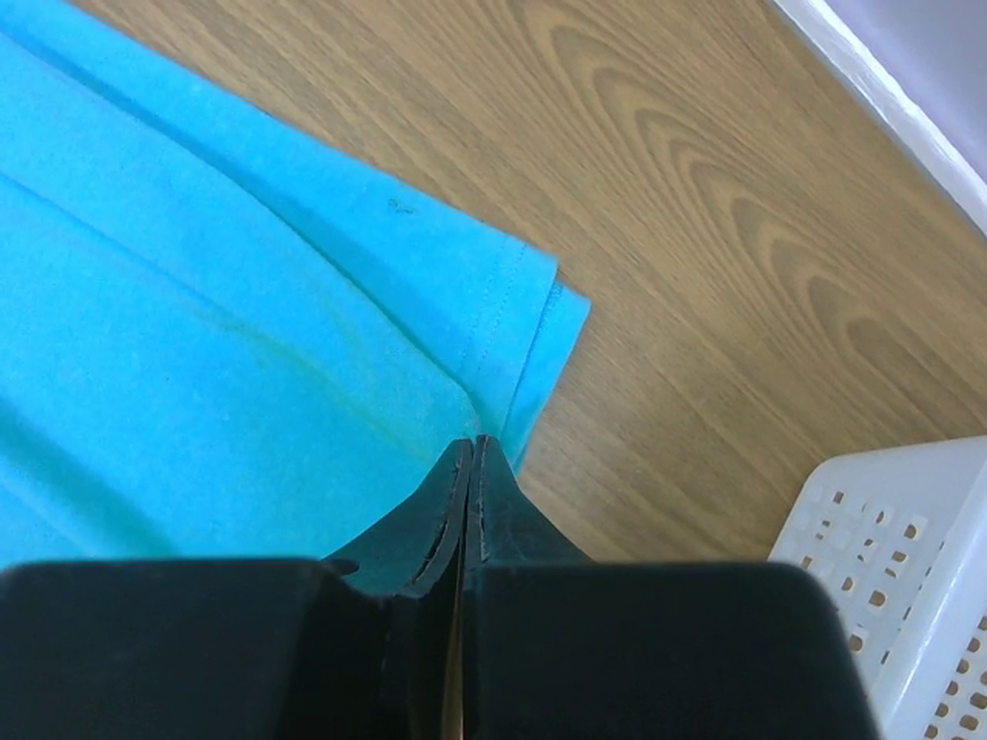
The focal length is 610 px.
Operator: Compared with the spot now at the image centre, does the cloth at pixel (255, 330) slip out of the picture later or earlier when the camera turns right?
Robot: earlier
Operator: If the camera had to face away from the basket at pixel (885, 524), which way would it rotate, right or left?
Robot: left
